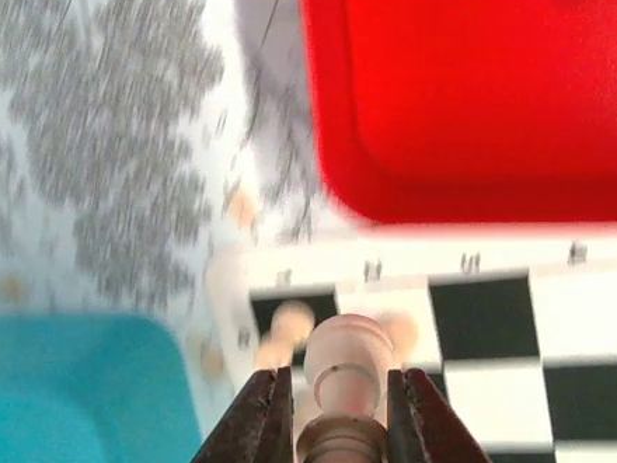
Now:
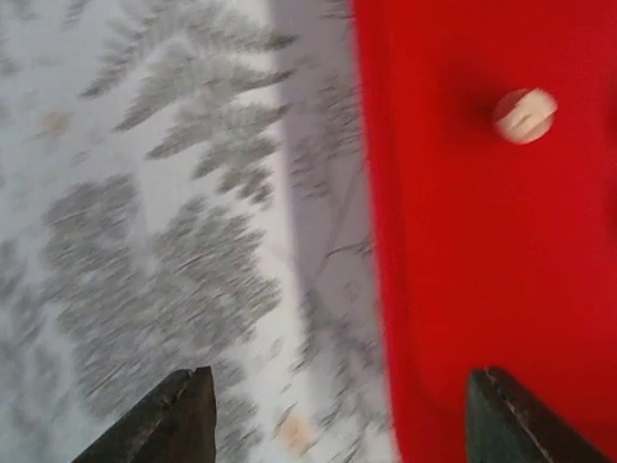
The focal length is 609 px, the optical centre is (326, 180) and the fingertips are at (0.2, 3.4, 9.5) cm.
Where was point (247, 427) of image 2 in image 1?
[196, 203]
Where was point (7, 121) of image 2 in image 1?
out of view
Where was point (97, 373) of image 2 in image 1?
[51, 158]
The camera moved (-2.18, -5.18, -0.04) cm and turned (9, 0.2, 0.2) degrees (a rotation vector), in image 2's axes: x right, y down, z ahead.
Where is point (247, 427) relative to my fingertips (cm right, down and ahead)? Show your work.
In image 1: (196, 203)
Lens distortion: small
With the camera's turn undone = (196, 203) rotated by (-9, -0.2, -0.2) degrees = (192, 301)
Parallax in y = 301 - 427 = -126 px
Pixels from centre = 301 - 180 = 121 px
Depth = (focal length * move down - pixels from centre * move ahead) / parallax = (609 * (-5.18) - 121 * (-0.04)) / (-126) = (-3154.62 - (-4.84)) / (-126) = -3149.78 / (-126) = 25.0 cm
Right of the camera = (x - centre x) * depth / focal length = (247 - 326) * 25.0 / 609 = -3.2 cm
Down from the camera = (y - centre y) * depth / focal length = (427 - 180) * 25.0 / 609 = 10.1 cm
Offset = (right, down, depth) - fingertips = (-3.2, 10.1, 25.0) - (0.2, 3.4, 9.5) = (-3.4, 6.7, 15.5) cm
Between the fingers? no
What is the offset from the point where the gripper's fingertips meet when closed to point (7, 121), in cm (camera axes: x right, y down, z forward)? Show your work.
In image 1: out of view, so can't triangulate
Estimated depth: about 25.9 cm
Right of the camera = (x - centre x) * depth / focal length = (7 - 326) * 25.9 / 609 = -13.6 cm
Down from the camera = (y - centre y) * depth / focal length = (121 - 180) * 25.9 / 609 = -2.5 cm
Offset = (right, down, depth) - fingertips = (-13.6, -2.5, 25.9) - (0.2, 3.4, 9.5) = (-13.8, -5.9, 16.4) cm
Between the fingers? no
